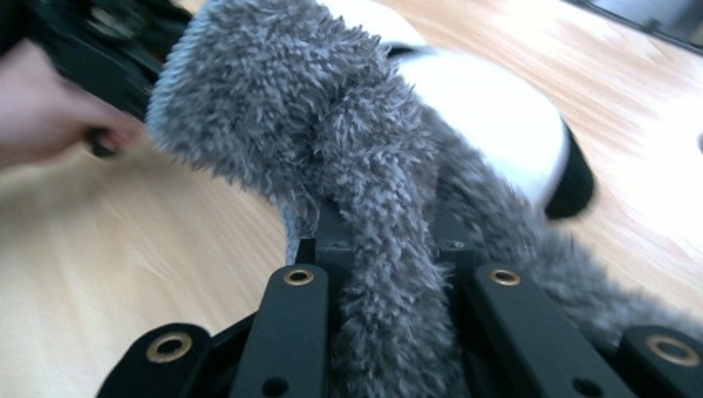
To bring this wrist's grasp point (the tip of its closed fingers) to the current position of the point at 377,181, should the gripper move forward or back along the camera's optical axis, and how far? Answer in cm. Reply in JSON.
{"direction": "back", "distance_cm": 2.9}

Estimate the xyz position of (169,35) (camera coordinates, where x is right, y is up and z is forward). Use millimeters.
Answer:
(-114, 103, 226)

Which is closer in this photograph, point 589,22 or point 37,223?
point 37,223

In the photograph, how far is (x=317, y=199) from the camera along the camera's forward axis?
0.10m

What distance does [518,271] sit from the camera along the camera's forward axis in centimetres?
7.4

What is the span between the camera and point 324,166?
94 mm

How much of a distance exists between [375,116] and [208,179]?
0.799ft

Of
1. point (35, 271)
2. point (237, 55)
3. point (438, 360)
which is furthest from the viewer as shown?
point (35, 271)

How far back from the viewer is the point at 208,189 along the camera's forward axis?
0.29 m

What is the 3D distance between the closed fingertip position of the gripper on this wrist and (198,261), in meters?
0.20

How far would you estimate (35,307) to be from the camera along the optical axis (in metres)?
0.26

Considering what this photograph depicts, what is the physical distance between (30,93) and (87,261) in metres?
0.13

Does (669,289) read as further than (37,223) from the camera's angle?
No

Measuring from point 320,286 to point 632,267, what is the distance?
245mm

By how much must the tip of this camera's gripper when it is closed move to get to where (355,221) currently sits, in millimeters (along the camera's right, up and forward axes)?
(-8, 1, -30)

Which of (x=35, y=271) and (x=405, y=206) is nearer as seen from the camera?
(x=405, y=206)

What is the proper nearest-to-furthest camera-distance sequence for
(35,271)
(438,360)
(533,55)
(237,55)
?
(438,360)
(237,55)
(35,271)
(533,55)

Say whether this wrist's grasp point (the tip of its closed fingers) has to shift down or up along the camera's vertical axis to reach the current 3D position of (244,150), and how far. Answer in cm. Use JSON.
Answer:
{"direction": "up", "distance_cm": 2.0}

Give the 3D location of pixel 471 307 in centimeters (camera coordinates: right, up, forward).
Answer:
(2.4, -2.2, 7.1)

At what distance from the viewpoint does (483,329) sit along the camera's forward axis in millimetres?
66

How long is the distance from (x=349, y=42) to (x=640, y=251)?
0.24 m

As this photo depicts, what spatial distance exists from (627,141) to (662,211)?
0.06 m

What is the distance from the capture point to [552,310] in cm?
6.2

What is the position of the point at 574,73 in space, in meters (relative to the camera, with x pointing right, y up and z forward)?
(0.200, 0.111, 0.319)

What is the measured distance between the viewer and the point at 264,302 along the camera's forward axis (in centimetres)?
6.4

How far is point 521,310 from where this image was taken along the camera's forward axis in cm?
6.2

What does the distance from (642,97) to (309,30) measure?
0.33 metres
